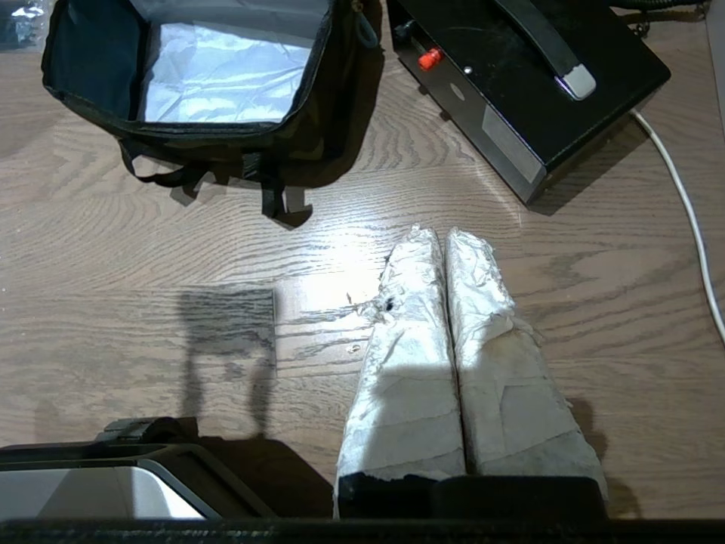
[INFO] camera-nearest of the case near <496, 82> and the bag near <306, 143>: the case
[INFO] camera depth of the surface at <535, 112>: 48.2 cm
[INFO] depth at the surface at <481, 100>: 50.5 cm
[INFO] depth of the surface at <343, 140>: 65.6 cm
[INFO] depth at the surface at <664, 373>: 56.5 cm
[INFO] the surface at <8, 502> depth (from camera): 38.9 cm
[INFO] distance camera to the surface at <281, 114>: 66.7 cm
